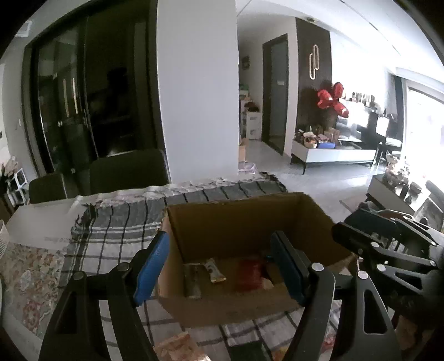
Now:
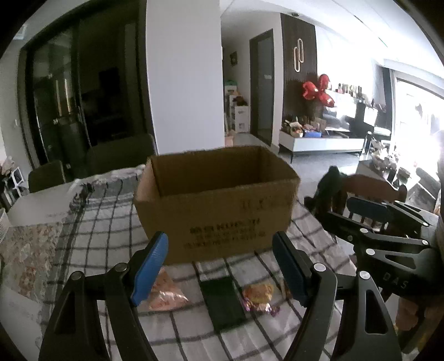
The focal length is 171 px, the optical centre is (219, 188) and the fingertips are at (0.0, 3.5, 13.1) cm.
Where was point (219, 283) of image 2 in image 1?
[248, 348]
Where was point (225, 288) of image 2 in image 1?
[254, 352]
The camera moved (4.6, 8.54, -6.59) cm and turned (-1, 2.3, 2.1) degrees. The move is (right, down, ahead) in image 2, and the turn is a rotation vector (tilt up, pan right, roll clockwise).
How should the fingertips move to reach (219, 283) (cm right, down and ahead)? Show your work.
Same point in image 1: (248, 348)
Lens distortion: too large to triangulate
Depth ≈ 24.0 cm
Right of the camera ≈ -0.1 cm
Down from the camera ≈ 15.0 cm
Offset = (right, down, depth) - fingertips = (-0.1, 15.0, 24.0) - (0.0, 3.5, 13.1) = (-0.1, 11.5, 10.9) cm
Between the fingers? no
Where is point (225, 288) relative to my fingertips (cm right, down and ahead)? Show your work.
Same point in image 1: (254, 352)
Lens distortion: too large to triangulate
Depth ≈ 23.4 cm
Right of the camera ≈ 0.9 cm
Down from the camera ≈ 15.5 cm
Offset = (right, down, depth) - fingertips = (0.9, 15.5, 23.4) - (0.0, 3.5, 13.1) = (0.9, 12.0, 10.3) cm
Between the fingers? no
